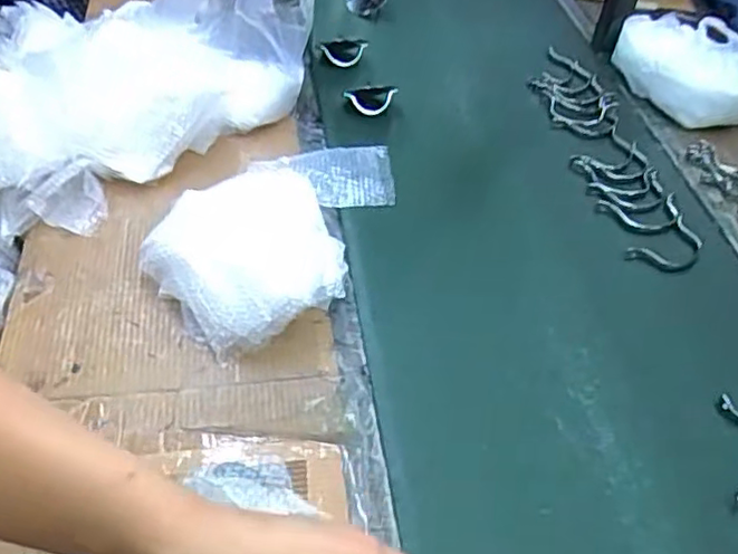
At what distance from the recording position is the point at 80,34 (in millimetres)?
885

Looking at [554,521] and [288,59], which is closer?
[554,521]

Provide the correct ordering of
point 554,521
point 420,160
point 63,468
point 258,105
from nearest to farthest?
1. point 63,468
2. point 554,521
3. point 258,105
4. point 420,160

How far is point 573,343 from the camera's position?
745 millimetres

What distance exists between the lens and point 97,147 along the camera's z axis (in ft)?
2.833

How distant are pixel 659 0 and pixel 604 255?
30.46 inches

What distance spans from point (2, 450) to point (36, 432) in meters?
0.014

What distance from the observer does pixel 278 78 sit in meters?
0.967

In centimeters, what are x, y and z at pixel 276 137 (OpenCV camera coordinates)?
(-12.7, -19.1, 96.9)

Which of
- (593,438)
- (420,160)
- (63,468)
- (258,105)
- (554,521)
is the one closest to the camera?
(63,468)

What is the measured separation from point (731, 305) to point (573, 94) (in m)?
0.426

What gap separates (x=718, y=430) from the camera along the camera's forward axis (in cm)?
67.6

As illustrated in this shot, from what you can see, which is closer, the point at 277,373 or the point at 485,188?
the point at 277,373

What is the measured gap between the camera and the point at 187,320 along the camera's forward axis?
0.730 m

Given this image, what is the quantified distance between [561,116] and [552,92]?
85 millimetres

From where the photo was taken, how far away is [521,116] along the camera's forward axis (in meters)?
1.077

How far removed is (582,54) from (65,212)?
2.799 ft

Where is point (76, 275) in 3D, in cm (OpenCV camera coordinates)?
(-31.9, -0.2, 77.6)

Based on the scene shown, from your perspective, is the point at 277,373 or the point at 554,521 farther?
the point at 277,373

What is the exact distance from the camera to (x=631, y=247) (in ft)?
2.792

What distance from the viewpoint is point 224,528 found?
30.1 centimetres

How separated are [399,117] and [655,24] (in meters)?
0.436

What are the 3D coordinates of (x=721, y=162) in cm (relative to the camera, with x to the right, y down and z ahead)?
(49.2, -16.0, 95.8)
